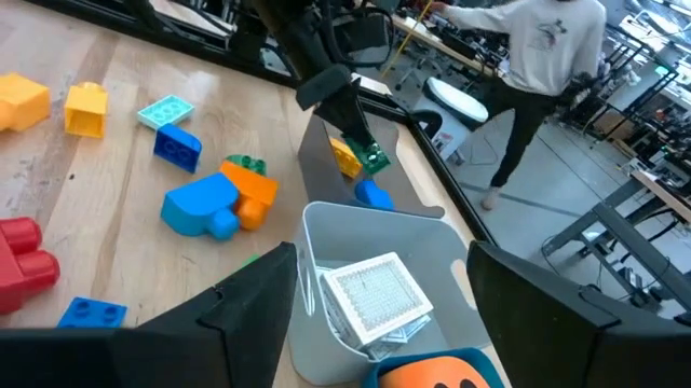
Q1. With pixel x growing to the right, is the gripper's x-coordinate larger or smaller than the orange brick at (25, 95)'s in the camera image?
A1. larger

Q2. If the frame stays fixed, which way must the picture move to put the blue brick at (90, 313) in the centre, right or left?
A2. right

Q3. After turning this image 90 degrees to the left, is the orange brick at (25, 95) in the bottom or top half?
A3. bottom

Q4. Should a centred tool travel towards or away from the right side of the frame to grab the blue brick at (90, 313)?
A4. away from

